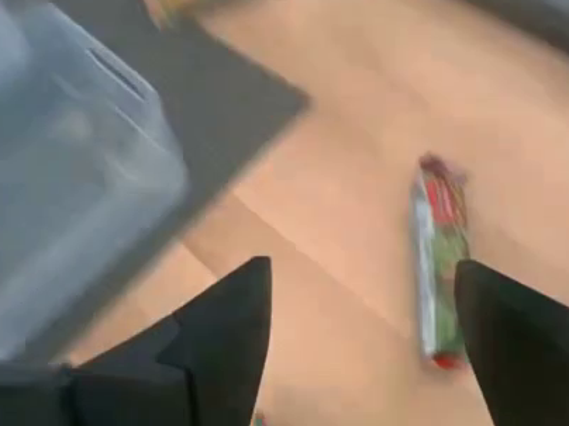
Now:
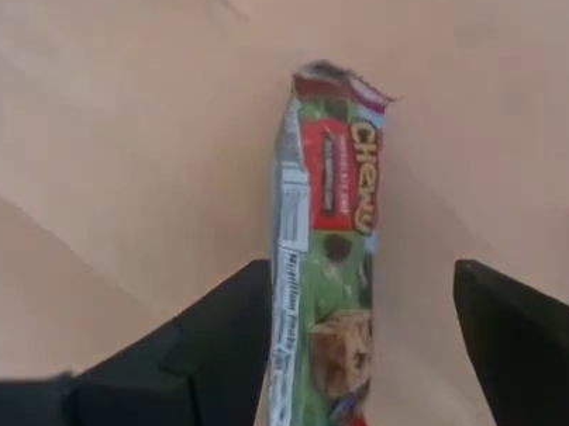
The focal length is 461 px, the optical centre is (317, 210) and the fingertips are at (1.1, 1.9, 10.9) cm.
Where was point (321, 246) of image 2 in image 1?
[440, 231]
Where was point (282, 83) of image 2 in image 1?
[413, 166]
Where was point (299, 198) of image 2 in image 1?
[426, 212]
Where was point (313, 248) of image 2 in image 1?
[436, 231]
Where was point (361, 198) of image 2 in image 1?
[457, 210]
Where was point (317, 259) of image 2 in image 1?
[439, 237]
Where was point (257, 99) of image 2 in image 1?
[400, 178]
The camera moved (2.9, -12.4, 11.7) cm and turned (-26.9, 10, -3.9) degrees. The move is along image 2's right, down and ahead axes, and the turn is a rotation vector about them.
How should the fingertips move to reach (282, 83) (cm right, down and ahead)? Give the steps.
In image 1: (413, 166)
Lens distortion: small
Without the rotation = (413, 166) rotated by (26.9, -10, 3.9) degrees = (350, -73)
Shift in y = -73 − 83 = -156 px
Pixels from centre = -73 − 210 = -283 px
Depth = (focal length × move down − pixels from centre × move ahead) ÷ shift = (461 × (-12.4) − (-283) × 11.7) ÷ (-156) = (-5716.4 − (-3311.1)) ÷ (-156) = -2405.3 ÷ (-156) = 15.4 cm
Right of the camera = (x − centre x) × depth ÷ focal length = (282 − 317) × 15.4 ÷ 461 = -1.2 cm
Down from the camera = (y − centre y) × depth ÷ focal length = (83 − 210) × 15.4 ÷ 461 = -4.2 cm
Offset = (right, down, depth) − fingertips = (-1.2, -4.2, 15.4) − (1.1, 1.9, 10.9) = (-2.3, -6.1, 4.5) cm
Is that point where the fingertips would close? no
